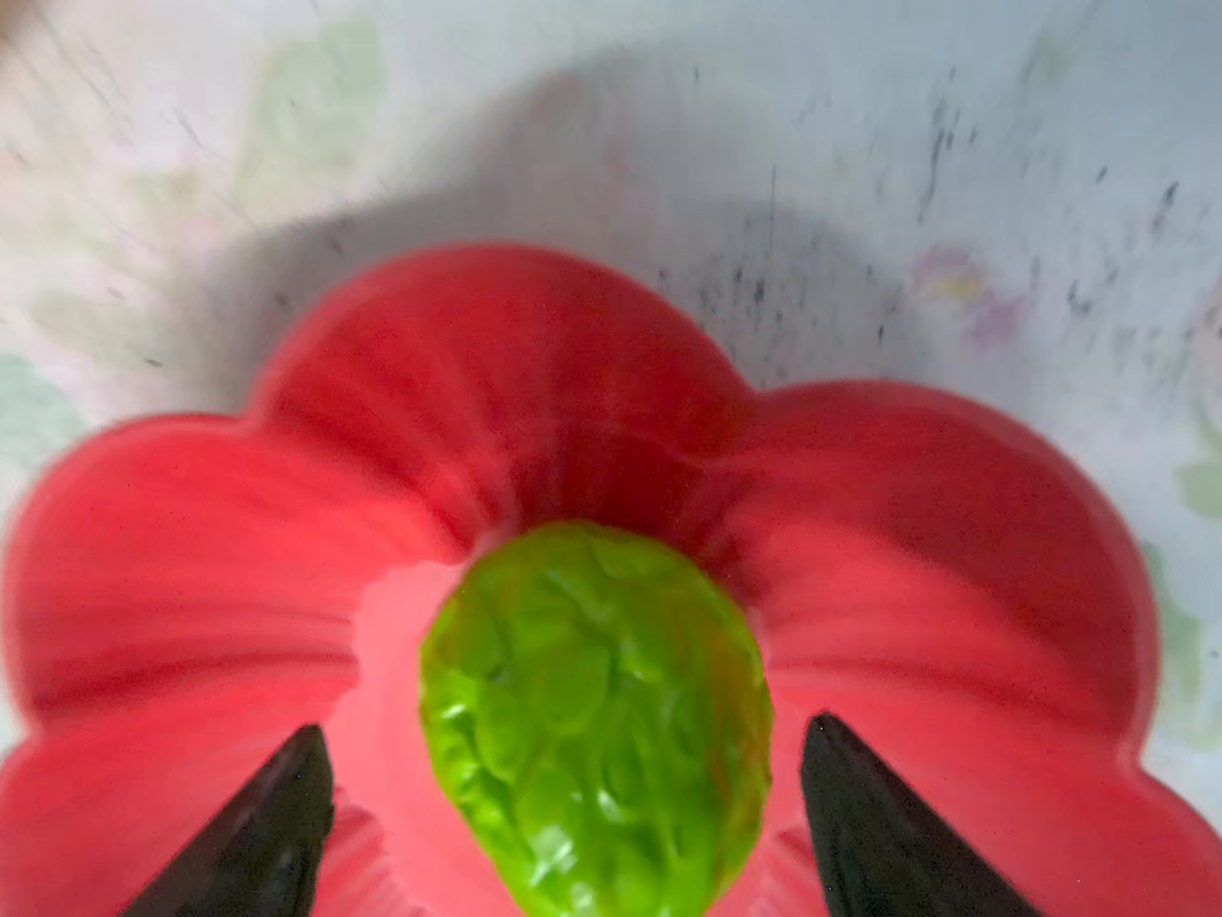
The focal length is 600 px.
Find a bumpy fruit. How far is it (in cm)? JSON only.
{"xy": [597, 709], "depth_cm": 9.7}
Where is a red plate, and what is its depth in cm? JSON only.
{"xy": [496, 349], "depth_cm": 11.3}
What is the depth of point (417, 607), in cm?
16.2
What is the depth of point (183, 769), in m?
0.16
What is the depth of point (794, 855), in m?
0.16
